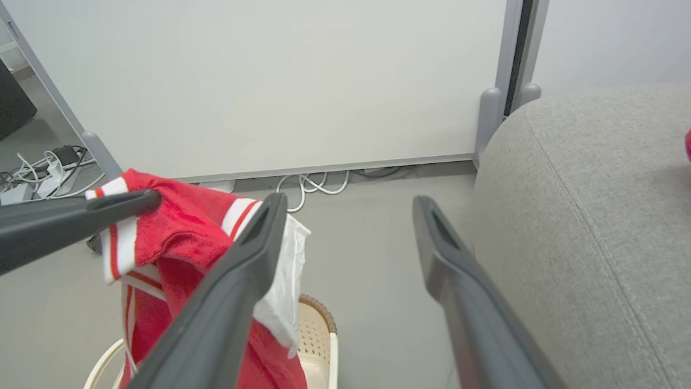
What is the distance between the camera and the point at (x=546, y=12)?
a: 54.5 cm
b: 37.6 cm
Answer:
a: 54.5 cm
Give me the direct distance from the point at (x=599, y=383) to the point at (x=597, y=196).
a: 30.6 cm
b: 145.0 cm
c: 14.1 cm
d: 66.6 cm
Answer:
c: 14.1 cm
Does the point at (x=482, y=143) lie beyond 200 cm of the camera?
a: No
b: Yes
Answer:
a: No
Distance from camera: which is greater, the point at (x=393, y=275) or the point at (x=597, y=196)?
a: the point at (x=393, y=275)
b: the point at (x=597, y=196)
Answer:
a: the point at (x=393, y=275)
I need to know which is nearer the camera, the point at (x=143, y=0) or the point at (x=599, y=383).
a: the point at (x=599, y=383)
b: the point at (x=143, y=0)
Answer:
a: the point at (x=599, y=383)
So how far away from us is the point at (x=627, y=55) in this picture?
a: 57.7 cm
b: 109.5 cm
c: 30.4 cm
d: 16.0 cm
Answer:
a: 57.7 cm
